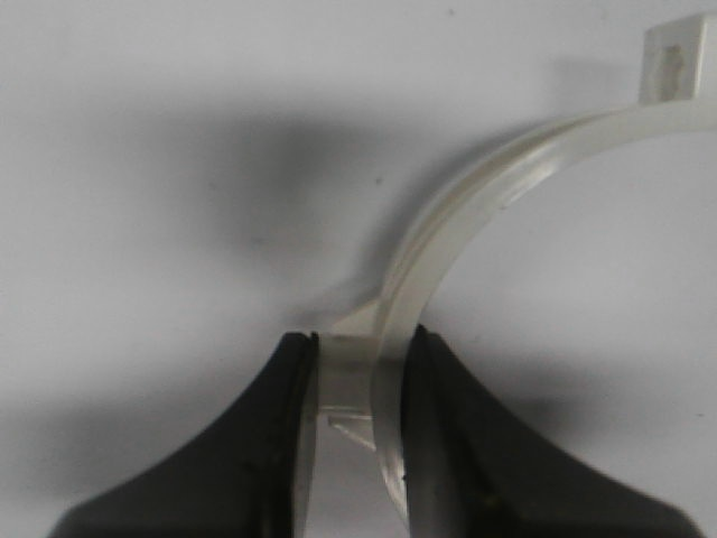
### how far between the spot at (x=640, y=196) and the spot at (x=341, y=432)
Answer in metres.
0.109

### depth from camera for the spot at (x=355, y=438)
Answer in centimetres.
14.2

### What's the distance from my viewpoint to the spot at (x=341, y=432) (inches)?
5.8

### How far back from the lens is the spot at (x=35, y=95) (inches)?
5.0

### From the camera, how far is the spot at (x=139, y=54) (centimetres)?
13.1

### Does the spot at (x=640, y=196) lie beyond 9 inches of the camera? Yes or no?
no

